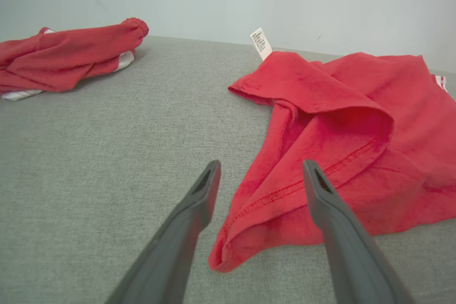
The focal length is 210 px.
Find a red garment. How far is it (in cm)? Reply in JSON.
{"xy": [44, 62], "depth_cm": 19.2}
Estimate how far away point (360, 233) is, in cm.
6.4
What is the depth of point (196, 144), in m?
0.19
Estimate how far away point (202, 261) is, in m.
0.14
